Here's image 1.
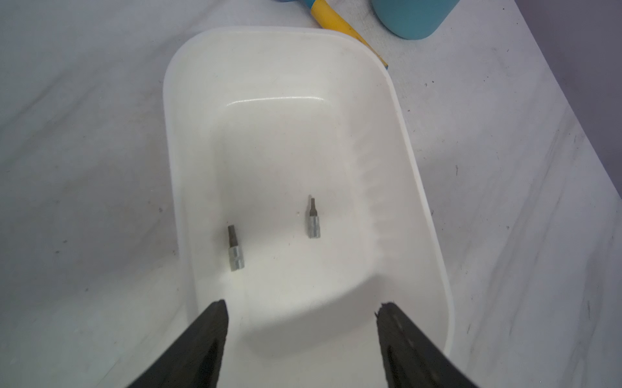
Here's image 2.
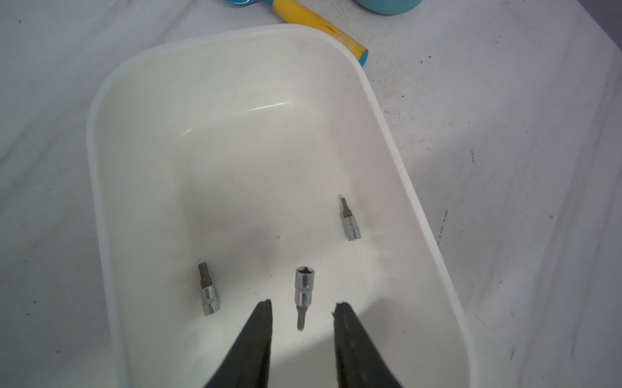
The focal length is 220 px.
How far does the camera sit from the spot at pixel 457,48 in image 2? Estimated at 25 cm.
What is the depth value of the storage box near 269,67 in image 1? About 18 cm from the camera.
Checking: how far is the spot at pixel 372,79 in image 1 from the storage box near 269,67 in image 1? It's about 9 cm.
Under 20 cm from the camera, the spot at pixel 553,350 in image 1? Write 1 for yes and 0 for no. 0
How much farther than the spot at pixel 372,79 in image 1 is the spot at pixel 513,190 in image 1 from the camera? I'd say 10 cm.
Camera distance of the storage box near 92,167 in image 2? Approximately 11 cm.
